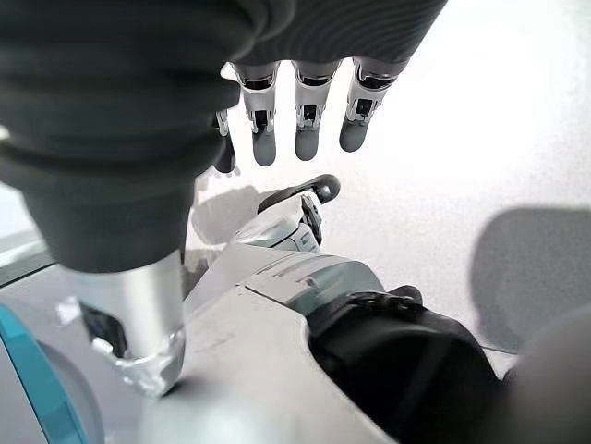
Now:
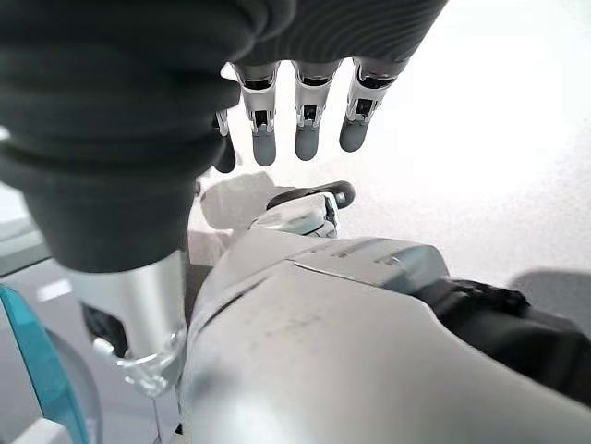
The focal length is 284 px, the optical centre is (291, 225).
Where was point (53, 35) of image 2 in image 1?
on the gripper
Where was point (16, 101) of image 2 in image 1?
on the gripper
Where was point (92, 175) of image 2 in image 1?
on the gripper
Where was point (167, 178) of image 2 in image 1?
on the gripper
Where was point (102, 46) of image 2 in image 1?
on the gripper
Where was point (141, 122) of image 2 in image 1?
on the gripper
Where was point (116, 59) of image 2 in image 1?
on the gripper
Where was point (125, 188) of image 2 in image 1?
on the gripper
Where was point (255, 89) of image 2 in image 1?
on the gripper
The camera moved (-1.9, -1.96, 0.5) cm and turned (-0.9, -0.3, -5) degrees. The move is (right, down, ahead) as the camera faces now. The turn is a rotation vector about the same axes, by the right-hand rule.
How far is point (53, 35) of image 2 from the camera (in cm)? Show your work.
Match in image 1: it moves with the camera, so can't triangulate
Depth by eye: about 3.7 cm
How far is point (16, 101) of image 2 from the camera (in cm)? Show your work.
Match in image 1: it moves with the camera, so can't triangulate
Depth by eye: about 4.0 cm
